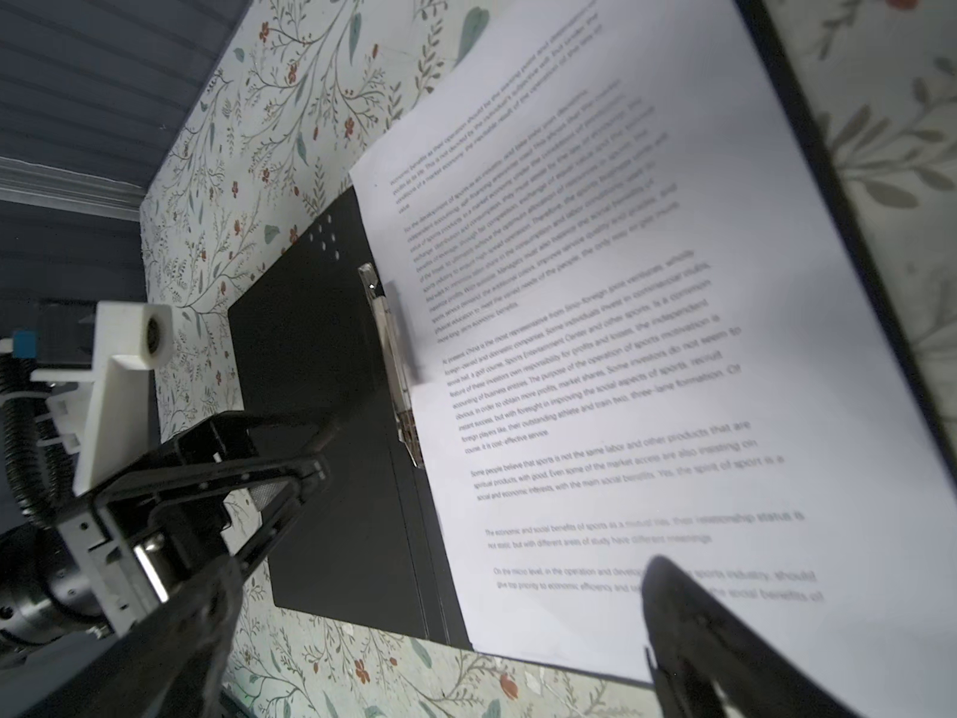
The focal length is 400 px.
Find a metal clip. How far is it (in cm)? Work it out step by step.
Location: (397, 373)
Endpoints: (368, 263), (418, 466)
Span in the image = √((418 - 368)² + (466 - 263)²) = 209 px
Actual span ≈ 14.1 cm
Depth = focal length × actual span / span in the image = 400 × 14.1 / 209 = 27.0 cm
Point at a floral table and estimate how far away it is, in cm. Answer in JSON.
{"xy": [237, 155], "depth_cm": 43.7}
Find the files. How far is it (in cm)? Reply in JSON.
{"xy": [666, 310], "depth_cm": 16.8}
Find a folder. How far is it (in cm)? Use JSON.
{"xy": [325, 349], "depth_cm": 33.7}
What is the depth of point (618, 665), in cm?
18.7
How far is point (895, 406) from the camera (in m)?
0.126
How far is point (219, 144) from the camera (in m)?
0.469
